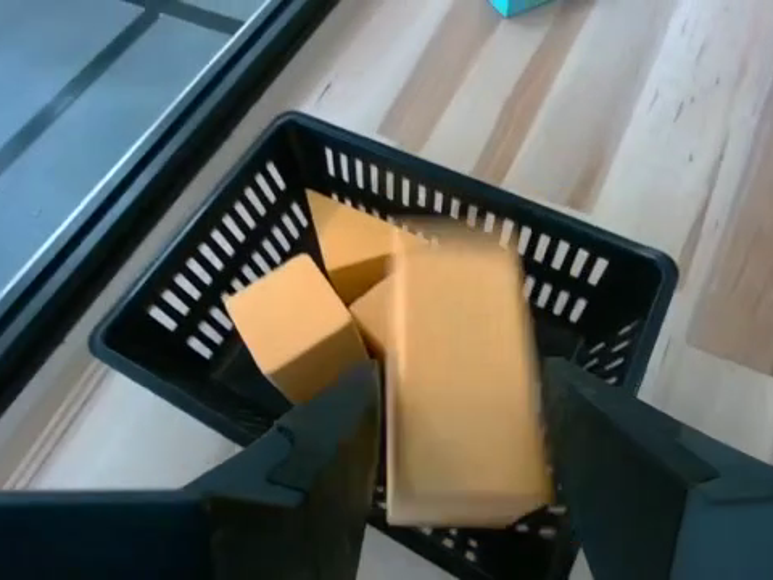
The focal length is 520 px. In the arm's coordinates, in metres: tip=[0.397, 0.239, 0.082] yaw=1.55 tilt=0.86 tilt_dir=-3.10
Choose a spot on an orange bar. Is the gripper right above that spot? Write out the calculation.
Orange bar: pixel (454, 387)
Going straight down, the gripper lands at: (467, 386)
Offset right in the image ~ -0.003 m
Offset up in the image ~ -0.001 m
Image right, in the arm's axes = (cos(yaw), sin(yaw)) = (cos(1.55), sin(1.55)) = (0.021, 1.000)
Image up, in the arm's axes = (-sin(yaw), cos(yaw)) = (-1.000, 0.021)
Move = offset right * image right + offset up * image up = -0.003 * (0.021, 1.000) + (-0.001) * (-1.000, 0.021) = (0.001, -0.003) m
Goal = tip + move = (0.397, 0.239) + (0.001, -0.003) = (0.398, 0.236) m
Distance to move = sqrt(0.001**2 + (-0.003)**2) = 0.003 m
Lined up (within 0.02 m)? 0.003 < 0.02, so yes
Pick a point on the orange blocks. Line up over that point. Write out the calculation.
Orange blocks: pixel (292, 316)
Going straight down, the gripper lands at: (467, 386)
Offset right in the image ~ -0.050 m
Offset up in the image ~ 0.032 m
Image right, in the arm's axes = (cos(yaw), sin(yaw)) = (cos(1.55), sin(1.55)) = (0.021, 1.000)
Image up, in the arm's axes = (-sin(yaw), cos(yaw)) = (-1.000, 0.021)
Move = offset right * image right + offset up * image up = -0.050 * (0.021, 1.000) + 0.032 * (-1.000, 0.021) = (-0.033, -0.049) m
Goal = tip + move = (0.397, 0.239) + (-0.033, -0.049) = (0.364, 0.190) m
Distance to move = sqrt((-0.033)**2 + (-0.049)**2) = 0.059 m
Already lined up (within 0.02 m)? 0.059 >= 0.02, so no
